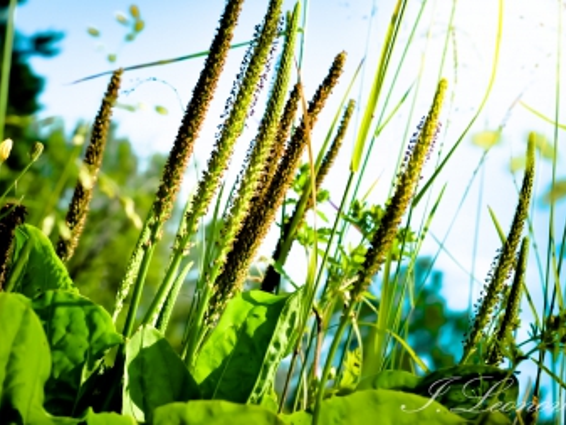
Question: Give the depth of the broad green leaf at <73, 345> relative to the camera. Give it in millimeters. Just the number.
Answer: 479

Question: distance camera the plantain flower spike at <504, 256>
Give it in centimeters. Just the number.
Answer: 53.3

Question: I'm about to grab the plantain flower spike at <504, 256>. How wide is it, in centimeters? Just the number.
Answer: 0.8

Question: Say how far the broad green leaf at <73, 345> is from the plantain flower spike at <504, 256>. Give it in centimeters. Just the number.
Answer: 22.5

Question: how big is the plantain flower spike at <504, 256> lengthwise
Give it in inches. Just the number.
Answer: 4.8

